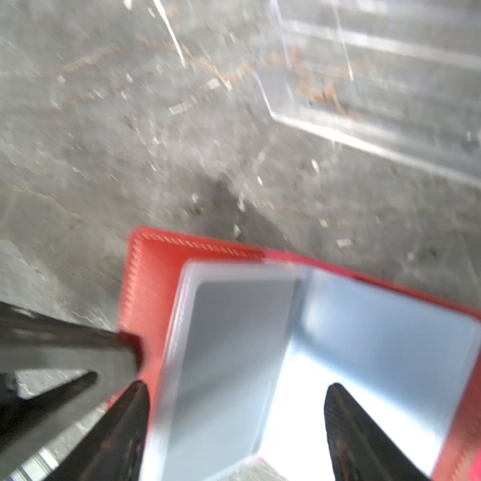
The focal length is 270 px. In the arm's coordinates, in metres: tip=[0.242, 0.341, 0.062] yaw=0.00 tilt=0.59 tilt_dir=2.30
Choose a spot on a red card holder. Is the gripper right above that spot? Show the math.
Red card holder: pixel (151, 293)
Spot straight below the gripper: (266, 353)
Offset right in the image: about -0.043 m
Offset up in the image: about 0.029 m
Image right, in the arm's axes = (cos(yaw), sin(yaw)) = (cos(0.00), sin(0.00)) = (1.000, 0.000)
Image up, in the arm's axes = (-sin(yaw), cos(yaw)) = (0.000, 1.000)
Move = offset right * image right + offset up * image up = -0.043 * (1.000, 0.000) + 0.029 * (0.000, 1.000) = (-0.043, 0.029) m
Target = tip + move = (0.242, 0.341) + (-0.043, 0.029) = (0.199, 0.370) m
Length of the move = sqrt((-0.043)^2 + 0.029^2) = 0.052 m
Lined up (within 0.02 m)? 0.052 >= 0.02, so no
